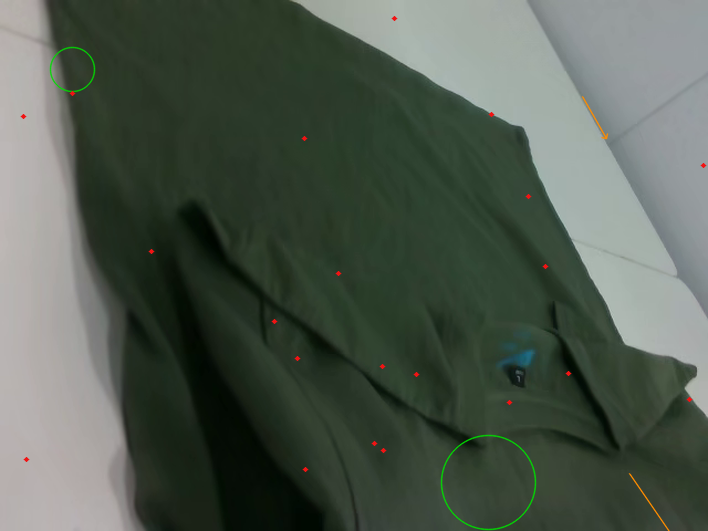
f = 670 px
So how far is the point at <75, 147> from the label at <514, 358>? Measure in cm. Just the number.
30.4
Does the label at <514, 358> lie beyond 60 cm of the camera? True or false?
False.
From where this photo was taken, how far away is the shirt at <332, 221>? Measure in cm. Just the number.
40.0
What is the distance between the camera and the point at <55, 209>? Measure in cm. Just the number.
27.8
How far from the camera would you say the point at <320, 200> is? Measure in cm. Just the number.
40.3
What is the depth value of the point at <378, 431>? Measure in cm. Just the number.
32.5
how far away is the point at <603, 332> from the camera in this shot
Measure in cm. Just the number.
54.5
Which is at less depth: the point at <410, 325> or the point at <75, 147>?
point at <75, 147>
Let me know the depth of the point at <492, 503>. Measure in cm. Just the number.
36.2
